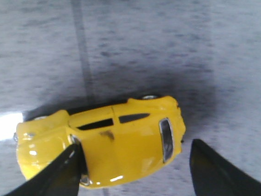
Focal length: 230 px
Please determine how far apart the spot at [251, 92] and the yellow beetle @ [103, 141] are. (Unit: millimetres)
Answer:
125 mm
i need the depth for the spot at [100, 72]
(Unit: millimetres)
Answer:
150 mm
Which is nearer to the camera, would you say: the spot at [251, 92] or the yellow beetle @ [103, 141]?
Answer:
The yellow beetle @ [103, 141]
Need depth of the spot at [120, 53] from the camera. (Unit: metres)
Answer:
0.150 m
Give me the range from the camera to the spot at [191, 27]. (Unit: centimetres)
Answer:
15.6 cm
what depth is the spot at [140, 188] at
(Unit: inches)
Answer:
6.7 in
